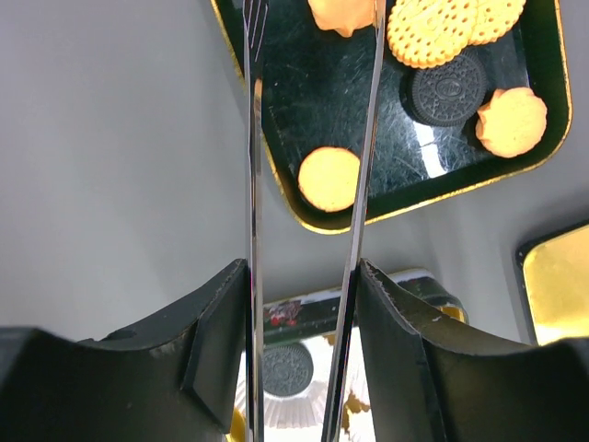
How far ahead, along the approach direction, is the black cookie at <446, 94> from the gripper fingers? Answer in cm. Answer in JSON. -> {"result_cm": 11.8}
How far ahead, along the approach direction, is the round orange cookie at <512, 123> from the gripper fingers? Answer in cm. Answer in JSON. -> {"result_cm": 10.6}
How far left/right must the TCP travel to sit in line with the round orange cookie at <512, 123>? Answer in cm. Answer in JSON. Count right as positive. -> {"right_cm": 12.9}
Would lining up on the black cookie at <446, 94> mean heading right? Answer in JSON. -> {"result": true}
